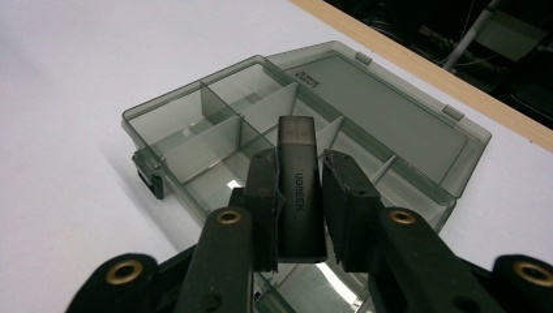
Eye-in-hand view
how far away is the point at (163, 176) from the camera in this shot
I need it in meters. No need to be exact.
Roughly 0.17 meters.
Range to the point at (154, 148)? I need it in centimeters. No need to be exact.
About 23 centimeters.
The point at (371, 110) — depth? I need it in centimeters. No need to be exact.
Estimated at 29 centimeters.
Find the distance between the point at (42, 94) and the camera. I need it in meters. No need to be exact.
The point at (42, 94) sits about 0.24 meters away.
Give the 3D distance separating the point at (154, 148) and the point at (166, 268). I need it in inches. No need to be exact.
Best guess: 7 inches.
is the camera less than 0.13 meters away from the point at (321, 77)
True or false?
false
